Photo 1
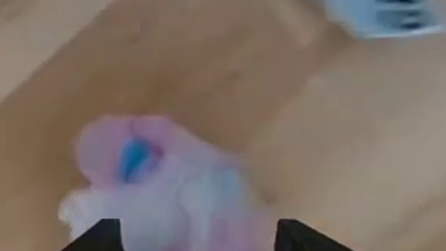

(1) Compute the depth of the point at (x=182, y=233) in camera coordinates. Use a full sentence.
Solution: The z-distance from the camera to the point at (x=182, y=233) is 120 mm.
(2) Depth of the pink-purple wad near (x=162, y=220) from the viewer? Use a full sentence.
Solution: The distance between the camera and the pink-purple wad near (x=162, y=220) comes out to 118 mm.
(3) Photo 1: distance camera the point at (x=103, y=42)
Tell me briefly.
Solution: The point at (x=103, y=42) is at a depth of 134 mm.
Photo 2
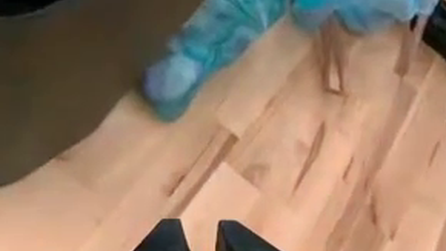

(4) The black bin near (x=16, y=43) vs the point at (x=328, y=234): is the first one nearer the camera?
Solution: Yes.
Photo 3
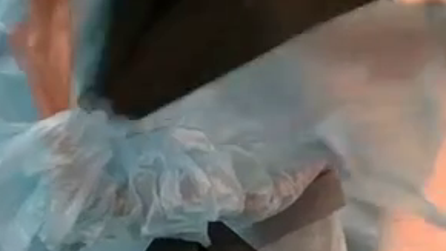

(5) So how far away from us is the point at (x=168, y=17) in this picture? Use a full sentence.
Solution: The distance from the camera to the point at (x=168, y=17) is 92 mm.
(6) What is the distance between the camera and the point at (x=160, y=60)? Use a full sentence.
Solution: The estimated depth of the point at (x=160, y=60) from the camera is 93 mm.
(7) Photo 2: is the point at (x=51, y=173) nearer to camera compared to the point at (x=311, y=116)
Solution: Yes.
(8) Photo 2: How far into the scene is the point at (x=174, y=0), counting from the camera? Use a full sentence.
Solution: The camera is separated from the point at (x=174, y=0) by 256 mm.
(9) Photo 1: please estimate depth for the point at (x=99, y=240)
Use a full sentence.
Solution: Measured from the camera, the point at (x=99, y=240) is 89 mm away.
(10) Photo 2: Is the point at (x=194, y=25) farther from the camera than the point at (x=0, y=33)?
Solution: Yes.
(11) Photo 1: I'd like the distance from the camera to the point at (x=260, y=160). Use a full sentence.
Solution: The z-distance from the camera to the point at (x=260, y=160) is 152 mm.
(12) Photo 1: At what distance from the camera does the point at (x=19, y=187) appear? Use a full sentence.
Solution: The picture puts the point at (x=19, y=187) at a depth of 136 mm.
